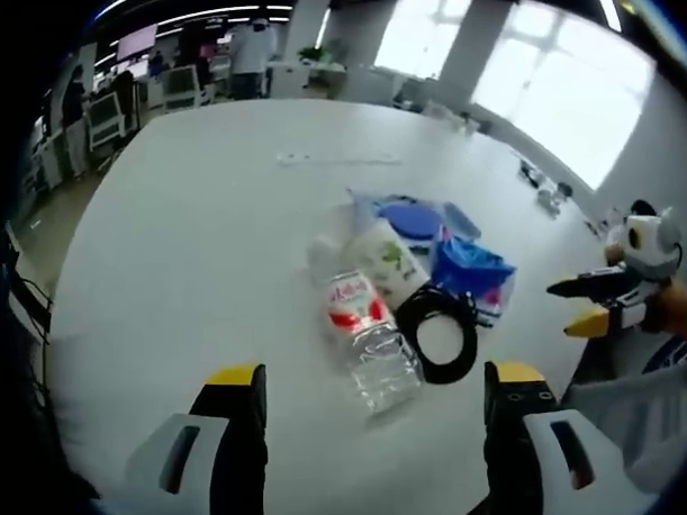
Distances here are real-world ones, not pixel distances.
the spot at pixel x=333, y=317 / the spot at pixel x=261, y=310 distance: 8.6 cm.
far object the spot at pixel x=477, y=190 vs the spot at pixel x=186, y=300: The spot at pixel x=477, y=190.
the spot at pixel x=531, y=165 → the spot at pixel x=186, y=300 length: 174.6 cm.
